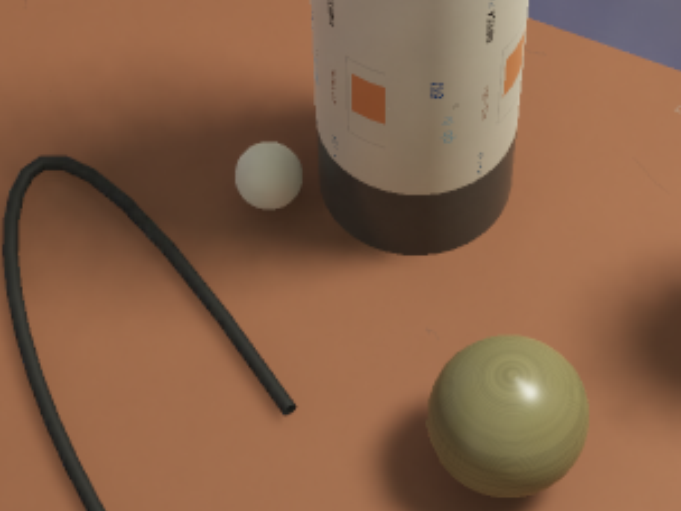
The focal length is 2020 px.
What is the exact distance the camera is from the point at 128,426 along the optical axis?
0.735 m

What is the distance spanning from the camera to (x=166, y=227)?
78.4 centimetres

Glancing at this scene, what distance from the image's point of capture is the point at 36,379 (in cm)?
74.0

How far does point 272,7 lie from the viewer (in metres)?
0.845

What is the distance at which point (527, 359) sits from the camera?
683 millimetres

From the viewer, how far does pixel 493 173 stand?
2.465ft

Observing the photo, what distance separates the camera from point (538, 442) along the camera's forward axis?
67.6 centimetres

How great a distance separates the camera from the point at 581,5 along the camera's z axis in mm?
1165
